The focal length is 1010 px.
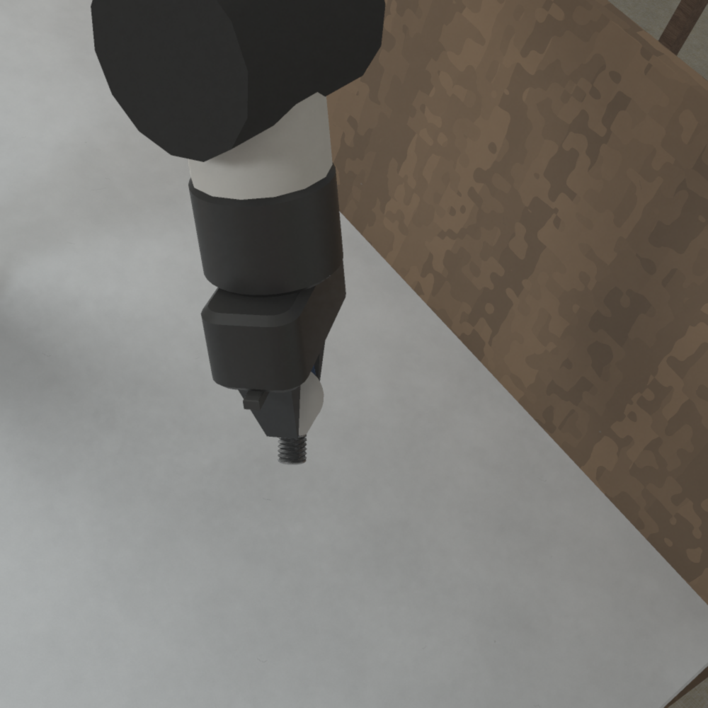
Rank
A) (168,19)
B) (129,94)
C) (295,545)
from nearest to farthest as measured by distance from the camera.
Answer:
(168,19), (129,94), (295,545)

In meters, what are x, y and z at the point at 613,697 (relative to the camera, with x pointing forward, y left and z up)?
(0.765, -0.196, -0.260)

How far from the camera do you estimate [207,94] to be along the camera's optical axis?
1.402ft

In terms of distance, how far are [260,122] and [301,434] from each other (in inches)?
7.86

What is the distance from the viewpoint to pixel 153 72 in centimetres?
44.0

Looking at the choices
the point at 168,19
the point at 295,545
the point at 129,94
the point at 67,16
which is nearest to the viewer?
the point at 168,19

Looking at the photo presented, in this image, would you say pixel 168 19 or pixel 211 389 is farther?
pixel 211 389

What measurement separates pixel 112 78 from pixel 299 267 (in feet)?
0.400

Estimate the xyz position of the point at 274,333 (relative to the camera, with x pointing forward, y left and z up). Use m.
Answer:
(0.486, 0.038, 0.010)

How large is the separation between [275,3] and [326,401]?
0.493 metres

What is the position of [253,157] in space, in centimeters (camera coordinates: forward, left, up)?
(46.1, 4.6, 9.0)

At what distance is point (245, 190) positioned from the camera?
1.541 feet

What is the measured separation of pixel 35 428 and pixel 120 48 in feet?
1.344

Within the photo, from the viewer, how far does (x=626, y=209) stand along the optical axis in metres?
0.768

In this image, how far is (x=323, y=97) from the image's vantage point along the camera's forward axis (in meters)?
0.478

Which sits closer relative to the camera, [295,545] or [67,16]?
[295,545]

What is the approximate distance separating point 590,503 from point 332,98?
1.490ft

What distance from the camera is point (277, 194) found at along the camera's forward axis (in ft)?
1.548

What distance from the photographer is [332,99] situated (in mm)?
986

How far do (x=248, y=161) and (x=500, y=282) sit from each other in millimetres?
471

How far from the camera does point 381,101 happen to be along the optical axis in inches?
36.77

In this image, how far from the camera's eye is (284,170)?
468 mm

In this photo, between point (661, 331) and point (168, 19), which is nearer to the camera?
point (168, 19)
